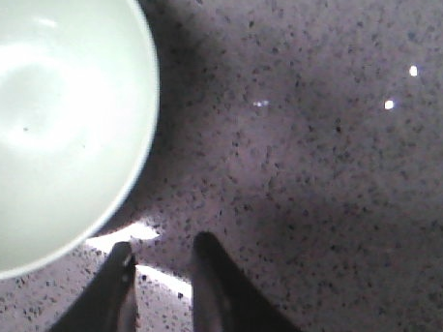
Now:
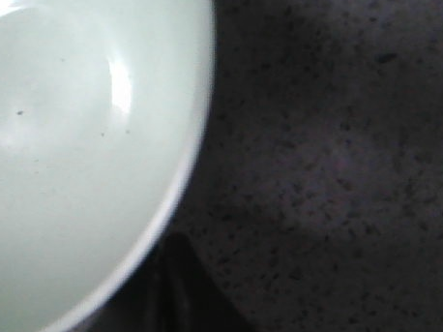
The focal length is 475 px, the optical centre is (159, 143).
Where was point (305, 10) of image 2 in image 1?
[215, 71]
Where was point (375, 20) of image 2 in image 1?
[257, 80]
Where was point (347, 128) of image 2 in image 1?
[239, 146]
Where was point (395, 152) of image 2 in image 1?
[267, 163]
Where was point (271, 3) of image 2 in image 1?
[195, 65]
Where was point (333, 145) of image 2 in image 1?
[230, 157]
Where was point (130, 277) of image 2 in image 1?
on the gripper
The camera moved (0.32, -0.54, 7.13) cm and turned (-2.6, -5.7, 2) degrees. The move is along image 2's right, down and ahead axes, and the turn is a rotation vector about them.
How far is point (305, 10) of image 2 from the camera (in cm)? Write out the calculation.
Match in image 1: (215, 71)
Lens distortion: small
Without the rotation = (215, 71) rotated by (2.6, 5.7, -2) degrees = (261, 45)
Shift in x = 261 − 305 = -44 px
Pixels from centre = 261 − 159 = 102 px
Depth = (focal length × move right − pixels from centre × move ahead) ÷ shift = (475 × 0.32 − 102 × 7.13) ÷ (-44) = (152 − 727.26) ÷ (-44) = -575.26 ÷ (-44) = 13.1 cm
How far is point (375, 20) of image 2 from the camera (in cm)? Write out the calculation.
Match in image 1: (257, 80)
Lens distortion: small
Without the rotation = (257, 80) rotated by (2.6, 5.7, -2) degrees = (306, 52)
Shift in x = 306 − 375 = -69 px
Pixels from centre = 306 − 159 = 147 px
Depth = (focal length × move right − pixels from centre × move ahead) ÷ shift = (475 × 0.32 − 147 × 7.13) ÷ (-69) = (152 − 1048.11) ÷ (-69) = -896.11 ÷ (-69) = 13.0 cm
